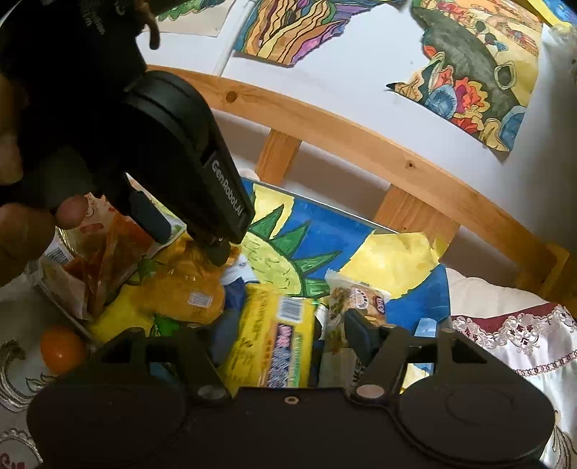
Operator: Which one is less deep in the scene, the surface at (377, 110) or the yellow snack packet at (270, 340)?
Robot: yellow snack packet at (270, 340)
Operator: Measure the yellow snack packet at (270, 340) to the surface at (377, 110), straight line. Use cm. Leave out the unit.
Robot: 37.7
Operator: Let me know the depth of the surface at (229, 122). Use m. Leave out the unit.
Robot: 0.401
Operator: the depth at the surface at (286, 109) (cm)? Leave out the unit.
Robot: 35.8
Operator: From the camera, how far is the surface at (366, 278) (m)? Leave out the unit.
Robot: 0.268
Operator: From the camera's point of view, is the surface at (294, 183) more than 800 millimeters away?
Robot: No
